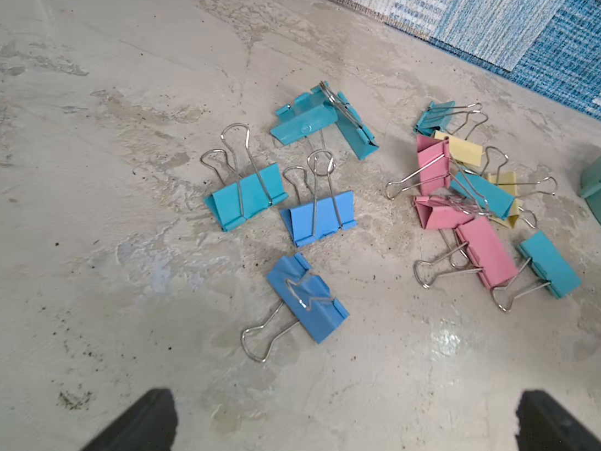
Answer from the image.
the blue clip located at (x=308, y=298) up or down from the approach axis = down
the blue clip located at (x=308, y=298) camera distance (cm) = 22.4
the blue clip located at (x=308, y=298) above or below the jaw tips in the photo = above
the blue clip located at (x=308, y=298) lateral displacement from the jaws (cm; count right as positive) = -2.6
